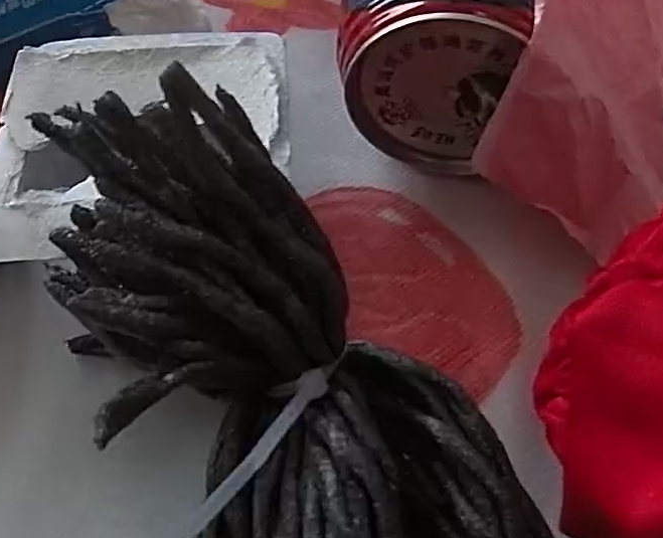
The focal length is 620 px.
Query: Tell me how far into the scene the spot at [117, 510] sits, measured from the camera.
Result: 12.9 centimetres, roughly.
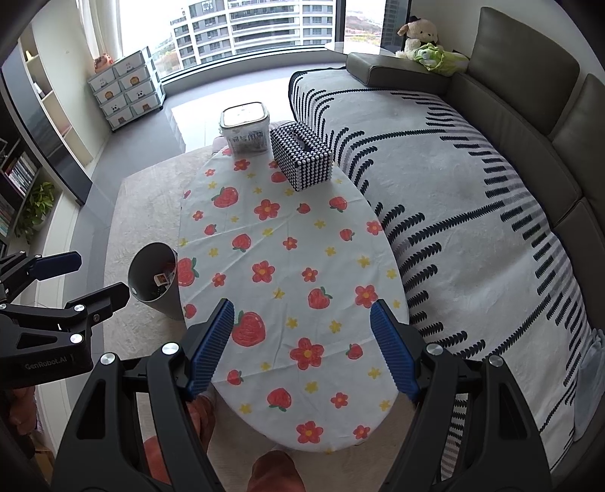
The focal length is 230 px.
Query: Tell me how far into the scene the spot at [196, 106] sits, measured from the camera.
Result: 178.0 centimetres, roughly.
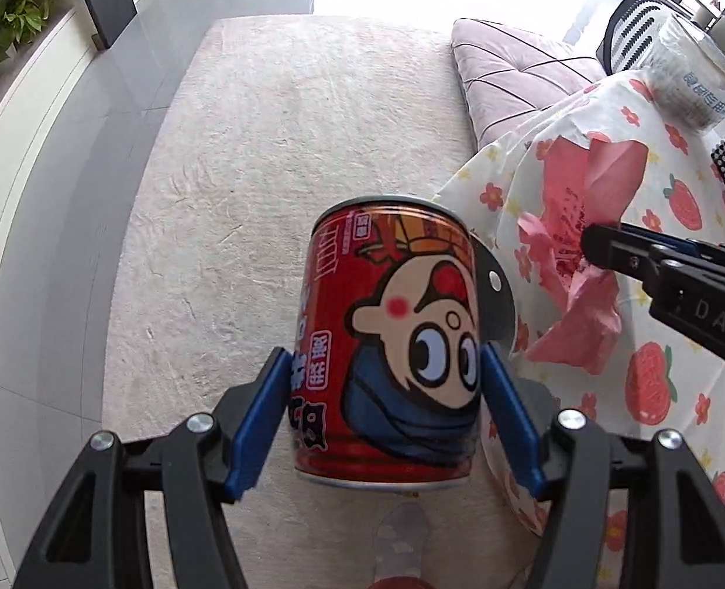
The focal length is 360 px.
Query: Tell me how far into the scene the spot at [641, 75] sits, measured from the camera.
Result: 36.0 centimetres, roughly.
